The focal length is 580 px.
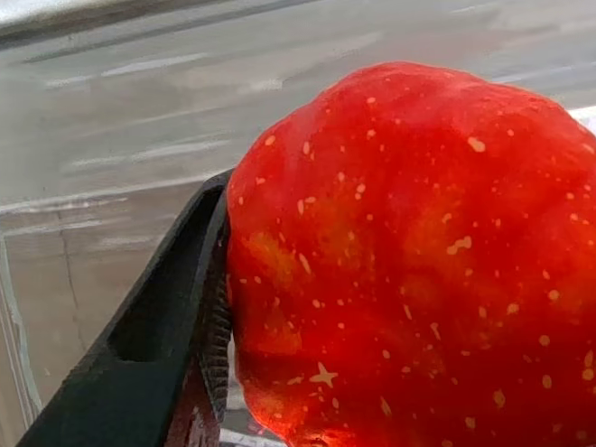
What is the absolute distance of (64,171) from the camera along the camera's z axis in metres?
0.24

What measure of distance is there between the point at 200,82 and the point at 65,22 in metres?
0.06

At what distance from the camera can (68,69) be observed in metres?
0.23

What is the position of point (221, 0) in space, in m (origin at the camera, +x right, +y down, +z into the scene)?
(-0.027, -0.080, 0.213)

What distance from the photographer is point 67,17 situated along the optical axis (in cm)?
22.7

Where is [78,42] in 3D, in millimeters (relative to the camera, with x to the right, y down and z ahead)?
(-81, -68, 228)

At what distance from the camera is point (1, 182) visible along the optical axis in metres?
0.24

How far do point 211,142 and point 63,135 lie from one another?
5.9 centimetres

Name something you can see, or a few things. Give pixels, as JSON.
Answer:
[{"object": "clear drawer wall", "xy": [304, 36]}, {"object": "ball", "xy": [449, 284]}]

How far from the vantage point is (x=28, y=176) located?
0.24 metres

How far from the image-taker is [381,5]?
0.655ft

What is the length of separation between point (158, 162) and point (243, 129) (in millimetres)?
36

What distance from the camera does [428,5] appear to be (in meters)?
0.20

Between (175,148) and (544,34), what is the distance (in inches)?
5.45

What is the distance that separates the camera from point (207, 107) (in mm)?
220
